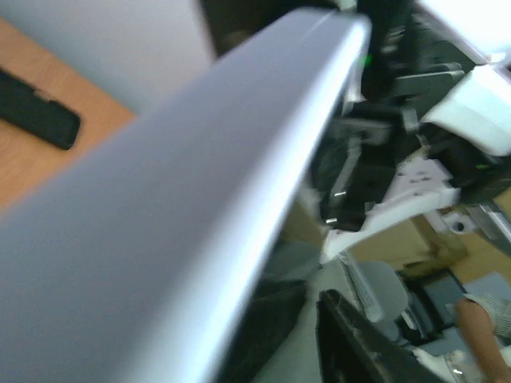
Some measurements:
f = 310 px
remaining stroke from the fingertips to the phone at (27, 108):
31.2 cm
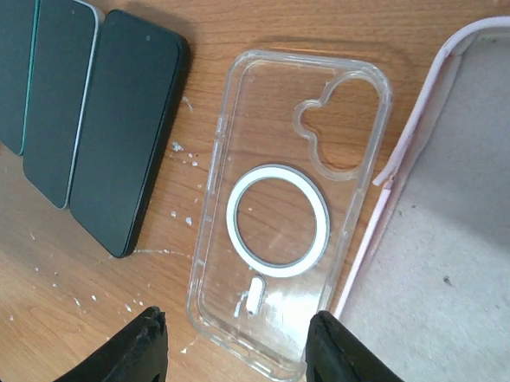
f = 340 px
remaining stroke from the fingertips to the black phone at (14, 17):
22.5 cm
